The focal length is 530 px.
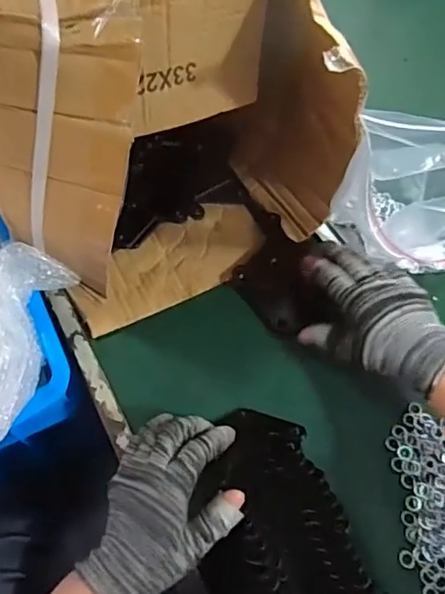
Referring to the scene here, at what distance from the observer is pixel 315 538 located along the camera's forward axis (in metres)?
0.421

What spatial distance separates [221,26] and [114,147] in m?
0.125

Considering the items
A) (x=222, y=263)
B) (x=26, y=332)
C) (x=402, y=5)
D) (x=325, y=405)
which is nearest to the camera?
(x=26, y=332)

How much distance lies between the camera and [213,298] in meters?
0.546

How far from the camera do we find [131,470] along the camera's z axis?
435 mm

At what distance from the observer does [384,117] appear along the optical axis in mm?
387

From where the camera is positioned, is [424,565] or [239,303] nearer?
[424,565]

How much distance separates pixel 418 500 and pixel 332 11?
68.7cm

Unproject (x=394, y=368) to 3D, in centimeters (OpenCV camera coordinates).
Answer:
(14.0, 5.7, 45.6)

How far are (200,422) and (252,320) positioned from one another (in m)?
0.127

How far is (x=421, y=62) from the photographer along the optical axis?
764 millimetres

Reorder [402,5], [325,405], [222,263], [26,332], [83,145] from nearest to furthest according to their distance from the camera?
[83,145] → [26,332] → [325,405] → [222,263] → [402,5]

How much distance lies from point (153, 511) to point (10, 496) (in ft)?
0.697

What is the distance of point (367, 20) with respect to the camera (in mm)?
790

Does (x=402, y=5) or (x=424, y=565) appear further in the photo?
(x=402, y=5)

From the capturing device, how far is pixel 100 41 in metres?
0.340

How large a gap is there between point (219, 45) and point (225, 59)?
14 mm

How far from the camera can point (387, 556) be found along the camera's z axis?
0.461m

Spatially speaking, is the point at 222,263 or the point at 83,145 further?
the point at 222,263

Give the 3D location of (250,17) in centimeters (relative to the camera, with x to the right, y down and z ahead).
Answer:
(2.2, -22.0, 40.1)

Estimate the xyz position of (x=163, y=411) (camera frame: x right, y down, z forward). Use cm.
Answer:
(-5.6, 10.3, 48.8)

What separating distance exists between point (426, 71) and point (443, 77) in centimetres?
2.6

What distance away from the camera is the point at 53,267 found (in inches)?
18.95
